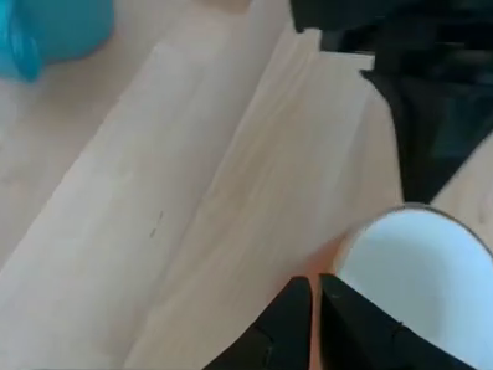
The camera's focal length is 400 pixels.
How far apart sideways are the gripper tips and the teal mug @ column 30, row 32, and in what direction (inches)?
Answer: Left: 7 inches.
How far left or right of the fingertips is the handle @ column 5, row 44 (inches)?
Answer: Left: 7 inches.
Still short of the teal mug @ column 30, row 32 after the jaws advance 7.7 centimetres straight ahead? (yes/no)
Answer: Yes.
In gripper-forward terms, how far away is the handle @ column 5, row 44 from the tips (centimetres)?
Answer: Roughly 16 centimetres.
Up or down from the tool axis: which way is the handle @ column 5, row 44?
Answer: Up.
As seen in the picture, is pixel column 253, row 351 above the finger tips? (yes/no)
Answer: No.
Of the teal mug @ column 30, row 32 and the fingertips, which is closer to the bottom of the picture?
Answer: The fingertips.
